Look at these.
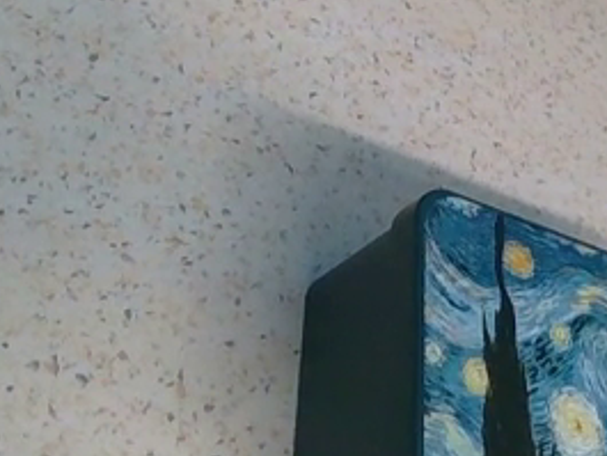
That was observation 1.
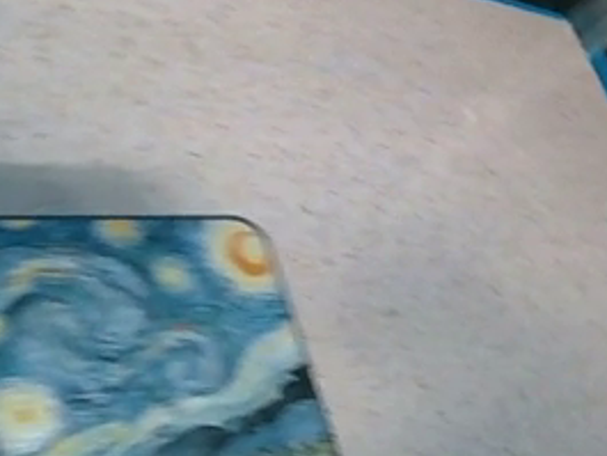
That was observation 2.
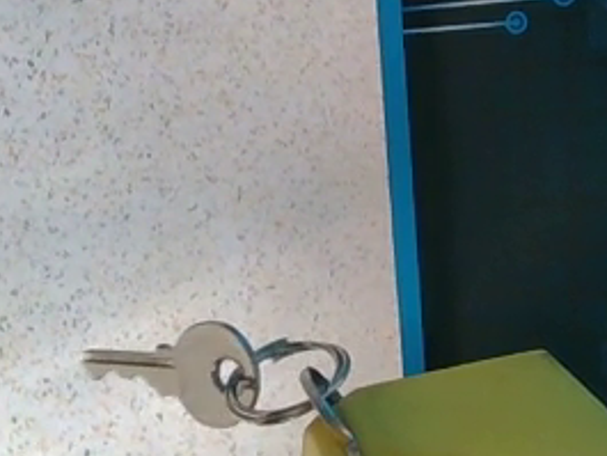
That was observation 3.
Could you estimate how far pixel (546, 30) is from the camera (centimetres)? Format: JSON {"value_cm": 67.4}
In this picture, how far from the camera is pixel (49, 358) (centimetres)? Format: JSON {"value_cm": 39.7}
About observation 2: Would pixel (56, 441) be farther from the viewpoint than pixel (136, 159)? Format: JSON {"value": false}
